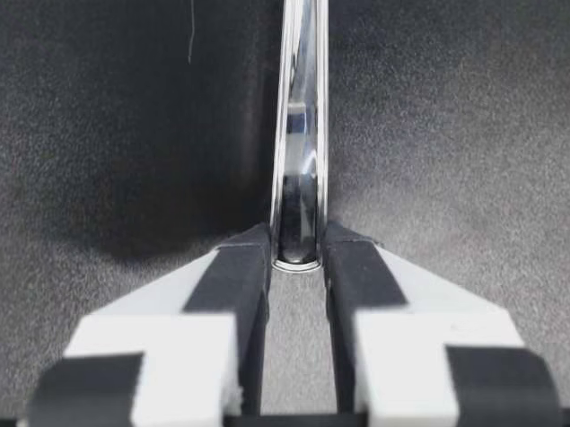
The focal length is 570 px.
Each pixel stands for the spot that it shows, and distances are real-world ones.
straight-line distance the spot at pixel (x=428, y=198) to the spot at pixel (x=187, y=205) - 8 centimetres
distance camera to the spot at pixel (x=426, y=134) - 18 centimetres
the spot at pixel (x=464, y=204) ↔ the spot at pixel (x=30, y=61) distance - 14 centimetres
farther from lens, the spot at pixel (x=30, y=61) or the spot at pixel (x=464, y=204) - the spot at pixel (x=464, y=204)
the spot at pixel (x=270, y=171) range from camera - 18 centimetres
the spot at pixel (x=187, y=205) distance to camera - 17 centimetres
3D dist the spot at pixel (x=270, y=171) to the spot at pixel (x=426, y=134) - 5 centimetres
